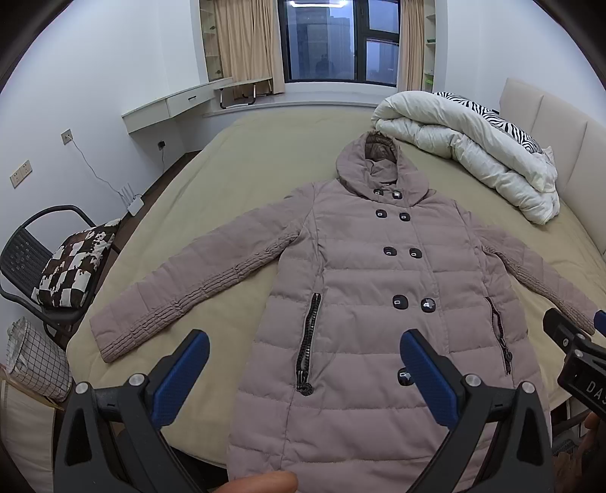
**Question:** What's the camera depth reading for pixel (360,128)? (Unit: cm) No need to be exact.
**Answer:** 102 centimetres

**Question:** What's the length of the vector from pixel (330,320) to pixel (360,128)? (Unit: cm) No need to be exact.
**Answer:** 107 centimetres

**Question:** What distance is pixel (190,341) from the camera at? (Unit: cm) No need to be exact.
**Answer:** 10 centimetres

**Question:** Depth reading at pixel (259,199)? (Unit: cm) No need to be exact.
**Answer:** 59 centimetres

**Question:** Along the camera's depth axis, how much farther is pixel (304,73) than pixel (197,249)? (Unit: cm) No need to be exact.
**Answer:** 190 centimetres

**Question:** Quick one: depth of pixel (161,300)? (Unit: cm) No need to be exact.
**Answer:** 35 centimetres

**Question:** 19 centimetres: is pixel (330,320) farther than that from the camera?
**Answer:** Yes

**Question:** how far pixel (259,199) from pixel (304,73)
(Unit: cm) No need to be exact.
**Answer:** 293 centimetres

